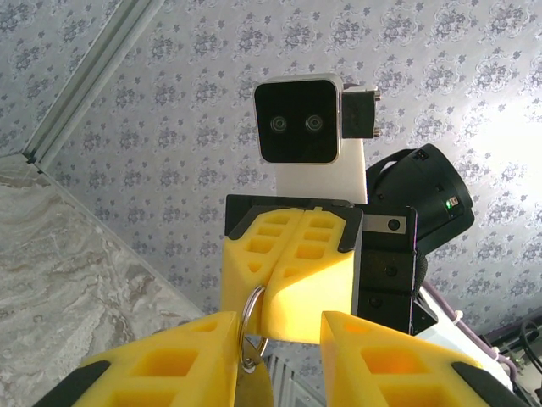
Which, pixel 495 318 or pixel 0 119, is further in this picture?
pixel 495 318

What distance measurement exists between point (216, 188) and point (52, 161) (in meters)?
0.388

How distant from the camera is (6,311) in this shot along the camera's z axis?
0.474 metres

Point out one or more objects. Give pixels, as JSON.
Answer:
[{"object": "small silver ring", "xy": [251, 315]}]

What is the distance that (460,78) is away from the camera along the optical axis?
58.6 cm

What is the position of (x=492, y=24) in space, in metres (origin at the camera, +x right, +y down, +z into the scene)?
(0.364, -0.301, 0.551)

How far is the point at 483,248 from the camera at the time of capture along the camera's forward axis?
0.688 meters

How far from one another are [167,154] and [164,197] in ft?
0.328

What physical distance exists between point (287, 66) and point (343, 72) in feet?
0.342

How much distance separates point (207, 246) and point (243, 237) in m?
0.664

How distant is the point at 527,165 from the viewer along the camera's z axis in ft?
2.034

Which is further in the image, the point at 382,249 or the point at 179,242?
the point at 179,242

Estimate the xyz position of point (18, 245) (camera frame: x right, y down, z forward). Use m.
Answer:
(-0.429, 0.069, 0.549)

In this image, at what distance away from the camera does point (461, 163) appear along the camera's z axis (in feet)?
2.085

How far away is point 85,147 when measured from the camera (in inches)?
28.73

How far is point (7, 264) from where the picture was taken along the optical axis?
517 millimetres

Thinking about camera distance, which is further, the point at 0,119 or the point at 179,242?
the point at 179,242

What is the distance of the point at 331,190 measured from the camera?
18.9 centimetres
